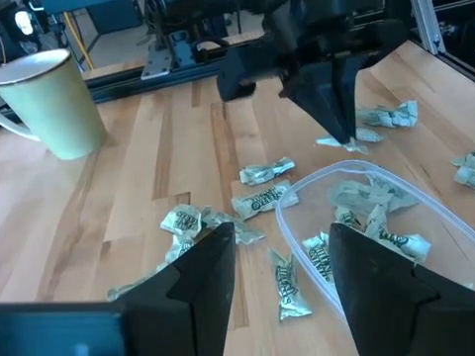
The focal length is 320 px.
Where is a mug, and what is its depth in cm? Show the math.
Position in the image: (39, 84)
Opposite edges: (16, 60), (64, 158)
Apparent span = sqrt((64 - 16)**2 + (158 - 60)**2) = 109 px
True span ~ 12.9 cm
Depth = focal length * true span / apparent span = 320 * 12.9 / 109 = 37.9 cm
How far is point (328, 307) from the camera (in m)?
0.221
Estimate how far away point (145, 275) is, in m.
0.268
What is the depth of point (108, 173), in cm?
38.7
